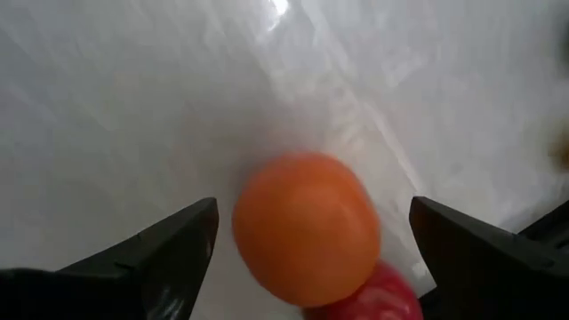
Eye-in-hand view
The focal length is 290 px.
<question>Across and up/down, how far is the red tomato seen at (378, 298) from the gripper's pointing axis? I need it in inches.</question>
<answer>1.9 in to the right / 3.5 in down</answer>
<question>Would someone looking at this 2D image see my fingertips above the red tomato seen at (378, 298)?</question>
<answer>yes</answer>
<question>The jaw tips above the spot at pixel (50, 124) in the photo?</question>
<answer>no</answer>
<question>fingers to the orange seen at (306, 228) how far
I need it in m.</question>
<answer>about 0.026 m</answer>
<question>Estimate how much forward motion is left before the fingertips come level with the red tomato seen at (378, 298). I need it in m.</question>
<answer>about 0.042 m</answer>
